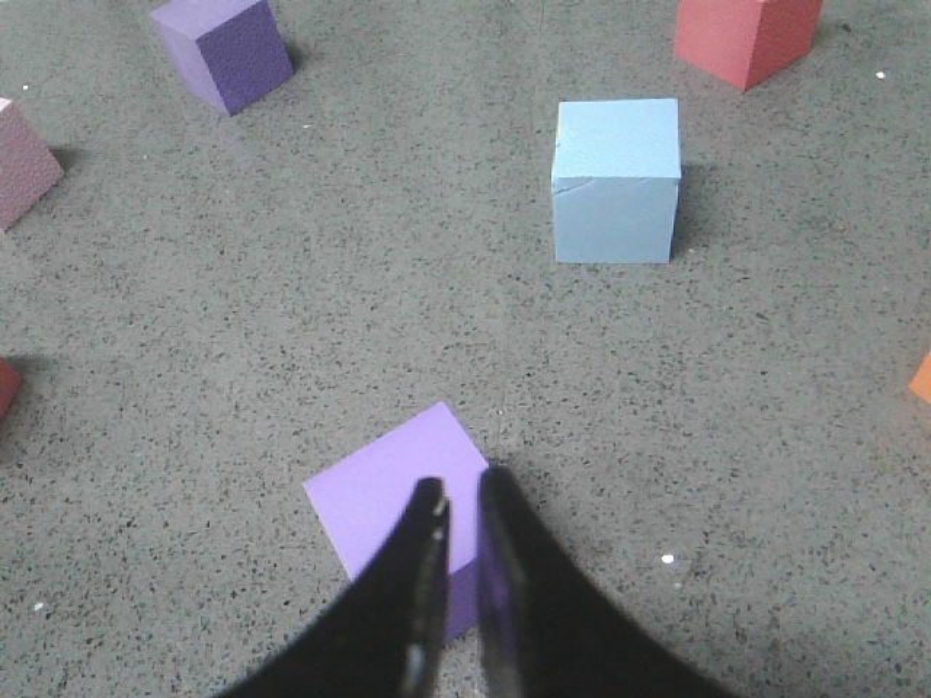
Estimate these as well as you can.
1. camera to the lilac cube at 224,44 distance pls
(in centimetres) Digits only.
48.2
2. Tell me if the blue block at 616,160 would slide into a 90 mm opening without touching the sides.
Yep
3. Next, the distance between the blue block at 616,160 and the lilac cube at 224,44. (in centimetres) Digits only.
29.0
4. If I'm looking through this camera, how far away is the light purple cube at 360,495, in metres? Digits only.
0.258
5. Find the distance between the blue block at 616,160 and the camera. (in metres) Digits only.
0.347
